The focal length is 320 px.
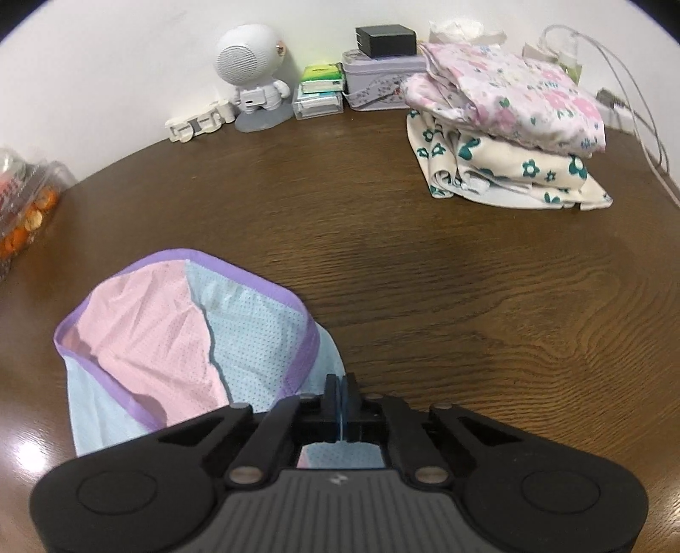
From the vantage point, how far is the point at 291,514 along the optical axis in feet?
0.161

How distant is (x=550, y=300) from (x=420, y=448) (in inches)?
6.54

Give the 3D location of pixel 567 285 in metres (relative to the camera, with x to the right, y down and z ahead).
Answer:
(0.157, -0.013, 0.182)

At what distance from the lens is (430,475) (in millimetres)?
60

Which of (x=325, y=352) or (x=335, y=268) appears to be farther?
(x=335, y=268)

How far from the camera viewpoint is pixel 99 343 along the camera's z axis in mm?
205

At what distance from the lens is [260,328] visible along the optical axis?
19.3 centimetres

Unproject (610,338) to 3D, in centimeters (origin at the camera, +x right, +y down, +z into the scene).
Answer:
(18.2, 2.3, 15.9)

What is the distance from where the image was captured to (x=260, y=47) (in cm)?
24.6

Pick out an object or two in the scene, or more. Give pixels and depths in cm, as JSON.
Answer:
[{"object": "pastel garment", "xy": [178, 340], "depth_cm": 19.7}, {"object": "white figurine", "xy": [250, 81], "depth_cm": 28.7}]

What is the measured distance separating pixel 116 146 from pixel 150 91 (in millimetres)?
121

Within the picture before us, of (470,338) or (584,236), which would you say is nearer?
(470,338)

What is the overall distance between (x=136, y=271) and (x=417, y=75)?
11.74 inches

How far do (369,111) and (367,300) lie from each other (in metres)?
0.249

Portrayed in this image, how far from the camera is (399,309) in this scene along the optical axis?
19.3 centimetres

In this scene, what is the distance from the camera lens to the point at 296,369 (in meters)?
0.177

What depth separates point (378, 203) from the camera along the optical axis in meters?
0.239
